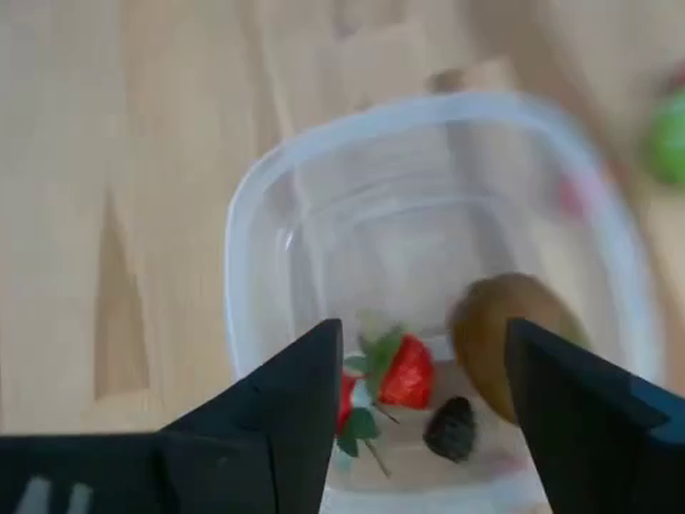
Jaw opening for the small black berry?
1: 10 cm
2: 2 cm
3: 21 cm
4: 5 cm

2: 2 cm

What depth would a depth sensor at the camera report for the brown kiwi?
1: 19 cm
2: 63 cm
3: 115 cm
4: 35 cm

1: 19 cm

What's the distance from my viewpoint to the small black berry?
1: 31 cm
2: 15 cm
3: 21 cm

3: 21 cm

